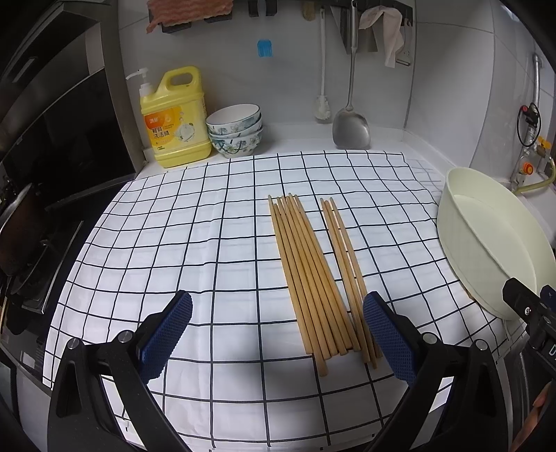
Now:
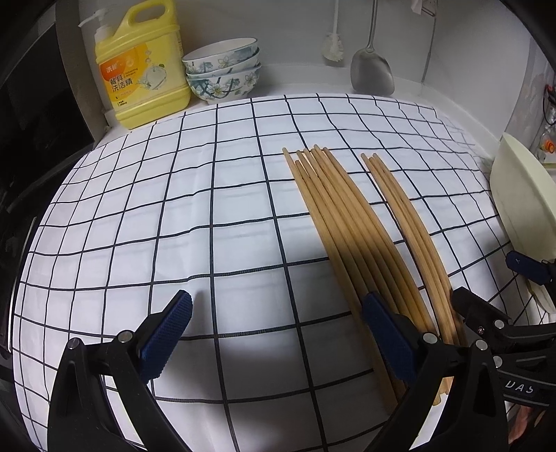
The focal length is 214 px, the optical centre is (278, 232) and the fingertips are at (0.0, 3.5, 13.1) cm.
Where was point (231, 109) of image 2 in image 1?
[239, 164]
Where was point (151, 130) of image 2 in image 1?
[183, 174]
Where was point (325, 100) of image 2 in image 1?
[306, 157]
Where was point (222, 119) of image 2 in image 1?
[232, 171]
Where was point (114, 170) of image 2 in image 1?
[156, 198]
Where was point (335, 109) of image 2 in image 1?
[312, 164]
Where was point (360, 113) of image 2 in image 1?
[331, 166]
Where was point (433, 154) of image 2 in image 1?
[385, 194]
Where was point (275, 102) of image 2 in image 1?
[270, 159]
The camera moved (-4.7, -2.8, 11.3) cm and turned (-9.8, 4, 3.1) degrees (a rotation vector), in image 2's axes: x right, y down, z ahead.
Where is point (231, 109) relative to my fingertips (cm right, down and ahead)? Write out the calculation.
In image 1: (239, 164)
Lens distortion: too large to triangulate
Estimated depth: about 24.2 cm
Right of the camera: about -6.1 cm
Down from the camera: about -16.2 cm
Offset = (right, down, depth) - fingertips = (-6.1, -16.2, 24.2) - (0.0, 3.5, 13.1) = (-6.1, -19.7, 11.1) cm
If I closed now, would that point be between the fingertips? no
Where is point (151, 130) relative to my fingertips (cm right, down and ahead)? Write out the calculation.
In image 1: (183, 174)
Lens distortion: too large to triangulate
Estimated depth: about 22.8 cm
Right of the camera: about -17.2 cm
Down from the camera: about -13.8 cm
Offset = (right, down, depth) - fingertips = (-17.2, -13.8, 22.8) - (0.0, 3.5, 13.1) = (-17.2, -17.3, 9.7) cm
If I closed now, would that point be between the fingertips? no
